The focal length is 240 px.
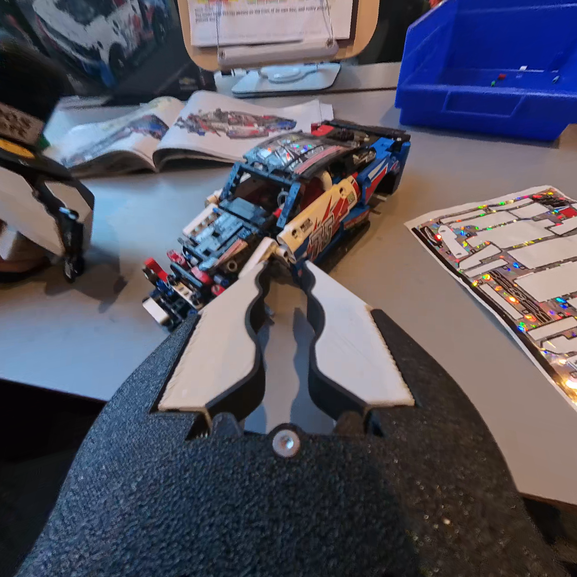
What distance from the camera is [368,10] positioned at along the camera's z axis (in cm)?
39.5

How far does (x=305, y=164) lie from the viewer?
0.19m

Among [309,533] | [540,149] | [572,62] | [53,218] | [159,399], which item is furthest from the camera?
[572,62]

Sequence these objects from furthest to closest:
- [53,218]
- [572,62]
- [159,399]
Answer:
[572,62] → [53,218] → [159,399]

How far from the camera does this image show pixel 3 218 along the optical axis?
6.60 inches

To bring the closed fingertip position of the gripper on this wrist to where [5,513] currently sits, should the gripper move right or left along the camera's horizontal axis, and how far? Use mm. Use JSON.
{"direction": "left", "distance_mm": 236}

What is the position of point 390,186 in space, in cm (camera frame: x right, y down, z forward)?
(10.9, -10.9, 25.9)

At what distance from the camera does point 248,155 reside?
0.687 feet

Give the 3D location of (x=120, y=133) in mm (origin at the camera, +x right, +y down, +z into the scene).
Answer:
(-260, -239, 375)

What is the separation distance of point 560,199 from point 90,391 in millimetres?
440

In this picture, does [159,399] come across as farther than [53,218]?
No

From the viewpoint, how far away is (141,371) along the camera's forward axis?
7.1cm

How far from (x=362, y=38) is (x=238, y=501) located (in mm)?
605

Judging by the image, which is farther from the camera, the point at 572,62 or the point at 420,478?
the point at 572,62

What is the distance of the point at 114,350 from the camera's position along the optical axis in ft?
0.63

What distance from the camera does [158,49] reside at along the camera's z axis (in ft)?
1.69

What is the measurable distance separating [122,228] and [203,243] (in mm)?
168

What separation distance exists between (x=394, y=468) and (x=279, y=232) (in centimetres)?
16.6

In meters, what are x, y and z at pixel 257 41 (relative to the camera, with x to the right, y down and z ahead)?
(-0.053, -0.432, 0.423)

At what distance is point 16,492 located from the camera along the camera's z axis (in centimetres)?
21.2

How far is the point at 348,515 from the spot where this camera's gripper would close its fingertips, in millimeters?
123

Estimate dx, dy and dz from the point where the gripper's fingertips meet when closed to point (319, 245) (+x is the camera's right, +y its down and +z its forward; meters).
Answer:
(0.026, -0.022, 0.049)

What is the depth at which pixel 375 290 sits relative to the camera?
19.8 centimetres

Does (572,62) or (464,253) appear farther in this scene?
(572,62)

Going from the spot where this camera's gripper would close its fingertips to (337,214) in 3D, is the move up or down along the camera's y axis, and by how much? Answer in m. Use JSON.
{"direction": "up", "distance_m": 0.049}

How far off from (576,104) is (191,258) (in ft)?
1.38

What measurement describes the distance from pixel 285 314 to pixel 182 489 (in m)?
0.15
